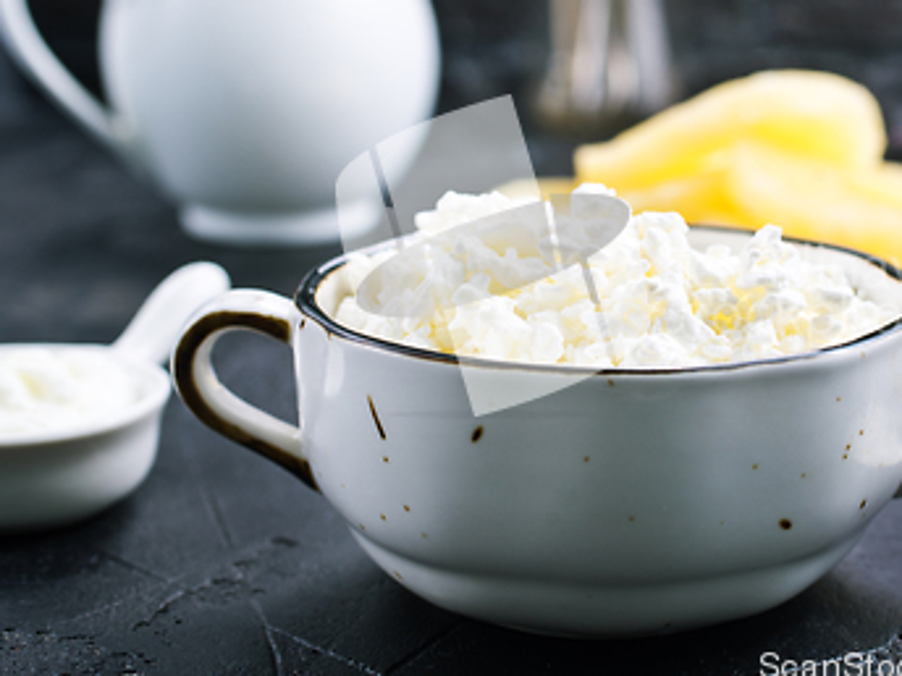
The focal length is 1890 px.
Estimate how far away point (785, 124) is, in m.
0.57
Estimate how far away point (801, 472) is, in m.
0.34
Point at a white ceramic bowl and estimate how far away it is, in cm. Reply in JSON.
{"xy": [614, 459], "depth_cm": 32.8}
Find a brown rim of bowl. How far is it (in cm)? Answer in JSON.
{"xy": [415, 352], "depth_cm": 33.0}
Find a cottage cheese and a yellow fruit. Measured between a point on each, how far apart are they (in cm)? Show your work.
Cottage cheese: at (633, 297), depth ~ 34.5 cm
Yellow fruit: at (738, 119), depth ~ 56.8 cm
Difference in the image plane ~ 5.7 cm
Depth difference = 56.8 - 34.5 = 22.3 cm
Straight-line distance = sqrt(difference in the image plane**2 + depth difference**2) = sqrt(5.7**2 + 22.3**2) = 23.0 cm
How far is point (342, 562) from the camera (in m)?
0.39
